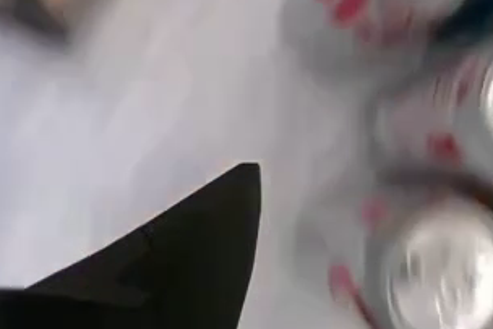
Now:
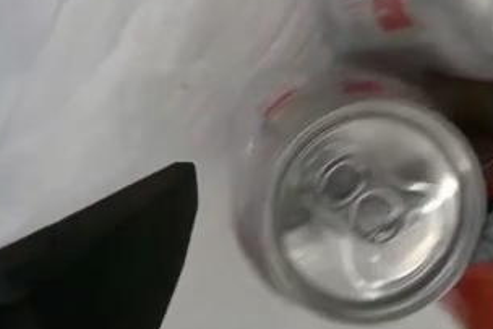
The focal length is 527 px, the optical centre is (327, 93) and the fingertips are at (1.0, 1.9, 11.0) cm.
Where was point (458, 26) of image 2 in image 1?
[491, 155]
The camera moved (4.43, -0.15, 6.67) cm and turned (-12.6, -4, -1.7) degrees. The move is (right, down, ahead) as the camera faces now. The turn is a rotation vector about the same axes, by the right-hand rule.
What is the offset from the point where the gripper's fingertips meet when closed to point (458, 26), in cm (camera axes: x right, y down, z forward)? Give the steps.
Same point in image 1: (491, 155)
Lens distortion: small
Corrected for the turn = (491, 155) rotated by (12.6, 4, 1.7) degrees = (532, 44)
Shift in x = 532 - 458 = 74 px
Pixels from centre = 532 - 327 = 205 px
Depth = (focal length · move right - pixels from centre · move ahead) / shift = (527 · 4.43 - 205 · 6.67) / 74 = (2334.61 - 1367.35) / 74 = 967.26 / 74 = 13.1 cm
Right of the camera = (x - centre x) · depth / focal length = (458 - 327) · 13.1 / 527 = 3.3 cm
Down from the camera = (y - centre y) · depth / focal length = (26 - 93) · 13.1 / 527 = -1.7 cm
From the fingertips = (right, down, depth) - fingertips = (3.3, -1.7, 13.1) - (1.0, 1.9, 11.0) = (2.3, -3.6, 2.1) cm
Is that point where the fingertips would close? no
